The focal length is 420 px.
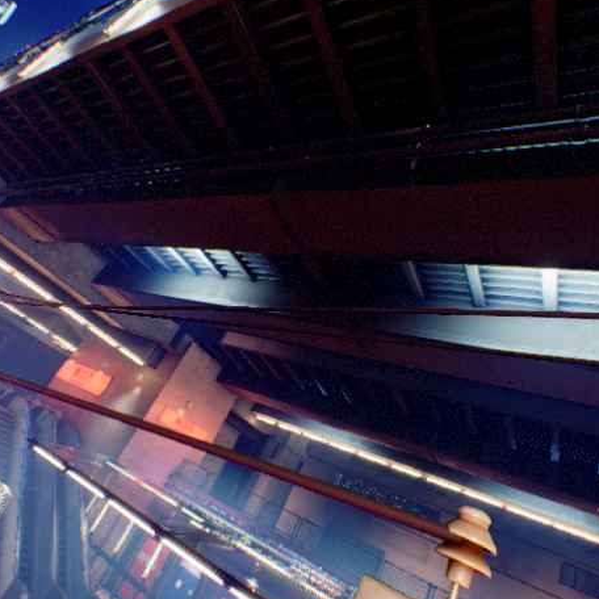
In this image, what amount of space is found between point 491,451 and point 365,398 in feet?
23.0

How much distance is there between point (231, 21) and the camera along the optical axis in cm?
835

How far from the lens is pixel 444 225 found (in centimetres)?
802

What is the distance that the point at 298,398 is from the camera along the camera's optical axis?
86.2ft

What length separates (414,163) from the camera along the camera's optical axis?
7.89 meters

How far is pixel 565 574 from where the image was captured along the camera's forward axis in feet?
104

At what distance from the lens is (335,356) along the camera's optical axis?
22650 mm

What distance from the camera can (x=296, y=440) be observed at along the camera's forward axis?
166 feet

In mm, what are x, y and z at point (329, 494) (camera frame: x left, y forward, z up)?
(-94, 1282, -609)

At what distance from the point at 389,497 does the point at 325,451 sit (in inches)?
337

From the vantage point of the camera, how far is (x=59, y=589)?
60.3ft

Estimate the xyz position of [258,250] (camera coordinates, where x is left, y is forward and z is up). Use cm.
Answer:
(115, 1205, 137)

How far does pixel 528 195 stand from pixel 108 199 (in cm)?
1247

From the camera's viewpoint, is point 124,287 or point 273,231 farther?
point 124,287

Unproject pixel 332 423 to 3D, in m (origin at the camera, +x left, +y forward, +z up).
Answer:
(-2.10, 25.50, -7.68)

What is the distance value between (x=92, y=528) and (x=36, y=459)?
5.32 meters

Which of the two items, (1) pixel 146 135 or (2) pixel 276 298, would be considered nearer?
(1) pixel 146 135

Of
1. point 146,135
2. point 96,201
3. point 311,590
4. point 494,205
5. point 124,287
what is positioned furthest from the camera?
point 124,287

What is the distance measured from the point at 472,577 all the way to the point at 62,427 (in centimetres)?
3408

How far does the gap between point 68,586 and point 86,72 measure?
74.7 ft

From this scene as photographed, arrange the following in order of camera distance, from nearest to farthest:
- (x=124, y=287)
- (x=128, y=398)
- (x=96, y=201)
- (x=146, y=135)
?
(x=146, y=135)
(x=96, y=201)
(x=124, y=287)
(x=128, y=398)

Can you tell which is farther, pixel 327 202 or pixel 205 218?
pixel 205 218

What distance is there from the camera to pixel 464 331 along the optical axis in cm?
1143
